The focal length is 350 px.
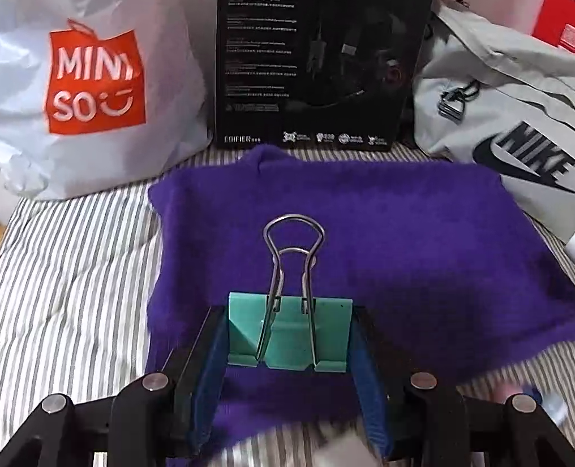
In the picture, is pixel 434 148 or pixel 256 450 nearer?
pixel 256 450

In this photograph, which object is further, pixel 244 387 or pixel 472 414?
pixel 244 387

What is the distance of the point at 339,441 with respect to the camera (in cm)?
18.4

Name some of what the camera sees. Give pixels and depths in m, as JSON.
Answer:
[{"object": "purple towel", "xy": [378, 242], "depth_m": 0.297}, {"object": "striped bed", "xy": [67, 287], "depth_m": 0.242}, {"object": "teal metal binder clip", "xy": [291, 332], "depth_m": 0.108}]

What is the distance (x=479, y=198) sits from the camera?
1.100 ft

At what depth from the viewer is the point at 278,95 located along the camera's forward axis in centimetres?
33.4

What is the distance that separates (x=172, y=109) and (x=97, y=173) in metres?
0.091

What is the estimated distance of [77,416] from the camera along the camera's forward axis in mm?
64

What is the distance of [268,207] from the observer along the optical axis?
0.305 m

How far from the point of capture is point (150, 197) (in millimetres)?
291

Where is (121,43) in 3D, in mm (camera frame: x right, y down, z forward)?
(-114, -130, 193)

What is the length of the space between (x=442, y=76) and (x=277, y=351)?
371 millimetres

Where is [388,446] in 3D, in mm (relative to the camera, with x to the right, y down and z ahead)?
(21, 46, 62)

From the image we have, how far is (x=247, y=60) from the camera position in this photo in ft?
0.988

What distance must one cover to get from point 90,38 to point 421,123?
0.361m

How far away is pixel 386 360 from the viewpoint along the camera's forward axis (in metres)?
0.082

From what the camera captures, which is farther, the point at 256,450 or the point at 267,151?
the point at 267,151

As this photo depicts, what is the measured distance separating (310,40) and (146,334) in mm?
290
